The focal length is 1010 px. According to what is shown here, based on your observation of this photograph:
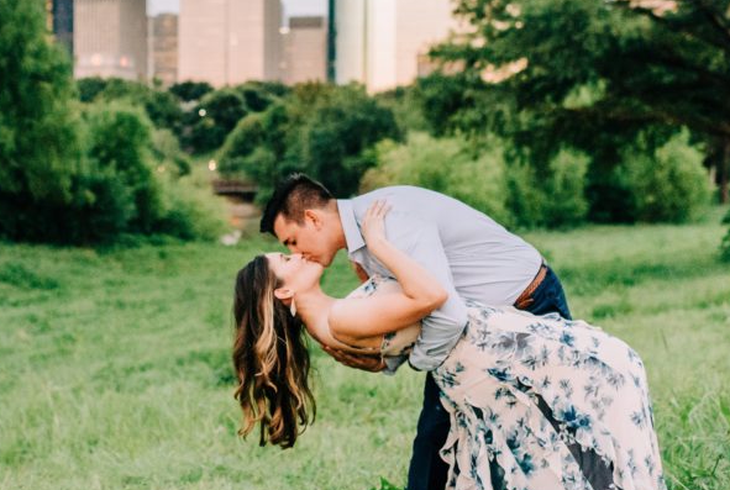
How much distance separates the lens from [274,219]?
154 inches

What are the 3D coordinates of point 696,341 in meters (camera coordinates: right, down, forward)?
(3.05, 0.88, 9.82)

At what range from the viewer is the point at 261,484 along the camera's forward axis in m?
5.83

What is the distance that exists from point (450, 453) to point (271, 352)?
861 millimetres

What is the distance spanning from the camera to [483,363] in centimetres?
385

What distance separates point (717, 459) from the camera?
483 cm

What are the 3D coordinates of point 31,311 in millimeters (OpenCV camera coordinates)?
(-6132, 1243, 18150)

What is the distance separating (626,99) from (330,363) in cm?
1300

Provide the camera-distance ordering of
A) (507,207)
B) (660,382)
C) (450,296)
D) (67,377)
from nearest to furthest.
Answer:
1. (450,296)
2. (660,382)
3. (67,377)
4. (507,207)

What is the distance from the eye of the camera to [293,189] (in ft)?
12.8

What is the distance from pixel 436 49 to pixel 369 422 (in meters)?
14.0

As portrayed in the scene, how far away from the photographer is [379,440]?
679 centimetres

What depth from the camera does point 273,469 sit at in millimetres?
6115

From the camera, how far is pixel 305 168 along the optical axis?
58.5 metres

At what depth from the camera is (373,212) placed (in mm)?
3663

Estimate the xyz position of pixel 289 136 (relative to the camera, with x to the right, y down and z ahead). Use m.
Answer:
(-5.11, -7.36, 67.88)

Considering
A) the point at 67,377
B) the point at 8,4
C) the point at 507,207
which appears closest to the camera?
the point at 67,377

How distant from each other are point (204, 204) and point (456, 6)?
93.5 ft

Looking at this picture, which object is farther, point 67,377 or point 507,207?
point 507,207

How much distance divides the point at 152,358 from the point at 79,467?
488 cm

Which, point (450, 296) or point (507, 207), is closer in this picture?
point (450, 296)

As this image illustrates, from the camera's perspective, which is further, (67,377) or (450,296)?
(67,377)

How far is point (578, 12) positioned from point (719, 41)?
3459mm
